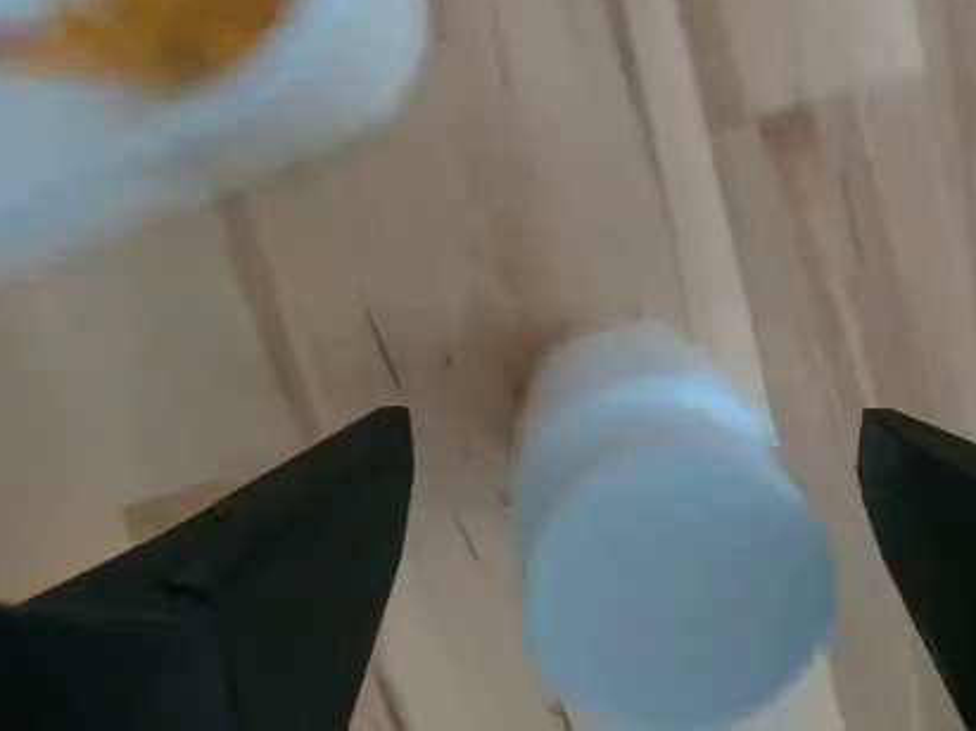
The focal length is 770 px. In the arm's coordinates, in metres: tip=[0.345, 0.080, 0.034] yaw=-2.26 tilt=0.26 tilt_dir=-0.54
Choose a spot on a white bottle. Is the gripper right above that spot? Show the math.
White bottle: at (670, 532)
Going straight down, the gripper lands at: (646, 436)
Gap right in the picture ≈ 0.001 m
Gap up in the picture ≈ -0.002 m
Picture right, in the arm's axes = (cos(yaw), sin(yaw)) = (cos(-2.26), sin(-2.26)) = (-0.636, -0.772)
Picture up, in the arm's axes = (-sin(yaw), cos(yaw)) = (0.772, -0.636)
Move = gap right × picture right + gap up × picture up = 0.001 × (-0.636, -0.772) + (-0.002) × (0.772, -0.636) = (-0.002, 0.001) m
Target = tip + move = (0.345, 0.080) + (-0.002, 0.001) = (0.343, 0.081) m
Length of the move = √((-0.002)² + 0.001²) = 0.002 m
Lined up (within 0.02 m)? 0.002 < 0.02, so yes
